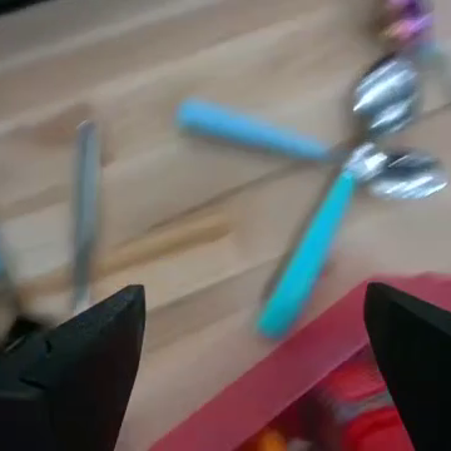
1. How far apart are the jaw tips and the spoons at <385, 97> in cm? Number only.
19.0
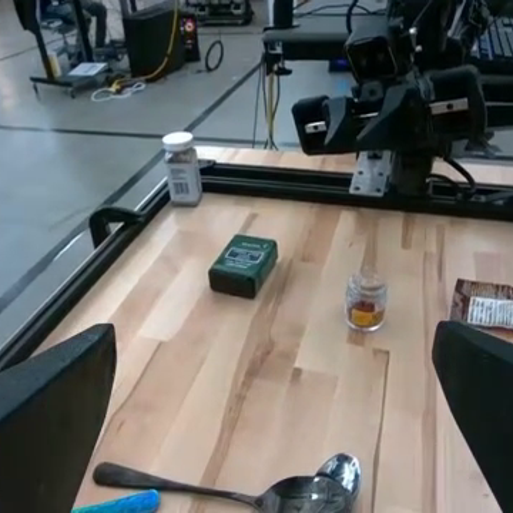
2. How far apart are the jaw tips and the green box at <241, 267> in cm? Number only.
42.9
